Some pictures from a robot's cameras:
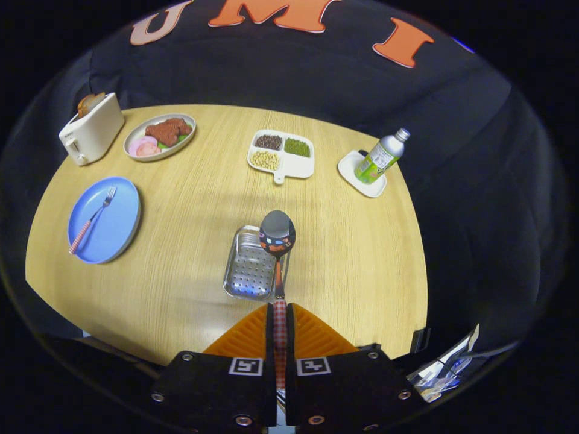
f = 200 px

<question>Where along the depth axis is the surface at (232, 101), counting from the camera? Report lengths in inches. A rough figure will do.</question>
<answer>22 inches</answer>
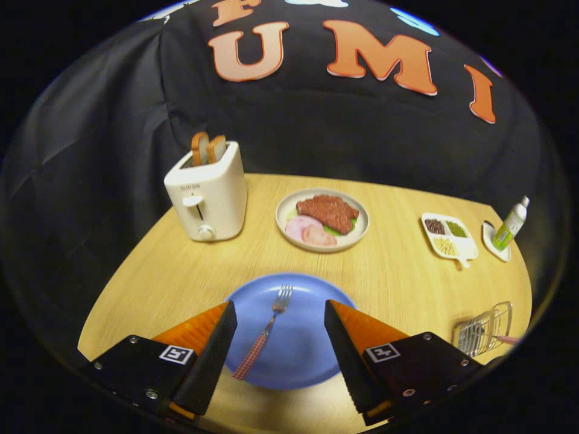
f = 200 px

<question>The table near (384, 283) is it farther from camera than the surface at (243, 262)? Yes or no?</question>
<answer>no</answer>
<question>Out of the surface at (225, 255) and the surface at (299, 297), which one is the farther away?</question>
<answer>the surface at (225, 255)</answer>
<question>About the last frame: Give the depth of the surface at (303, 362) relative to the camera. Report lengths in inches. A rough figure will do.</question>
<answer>8 inches</answer>
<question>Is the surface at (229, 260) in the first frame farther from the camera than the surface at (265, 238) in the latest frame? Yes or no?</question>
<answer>no</answer>
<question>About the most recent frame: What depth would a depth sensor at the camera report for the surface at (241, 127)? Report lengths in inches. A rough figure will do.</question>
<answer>24 inches</answer>
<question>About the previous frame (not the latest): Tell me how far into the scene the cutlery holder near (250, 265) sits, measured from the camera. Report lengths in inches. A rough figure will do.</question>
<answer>12 inches</answer>
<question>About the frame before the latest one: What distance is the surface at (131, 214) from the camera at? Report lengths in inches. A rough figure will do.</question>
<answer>12 inches</answer>
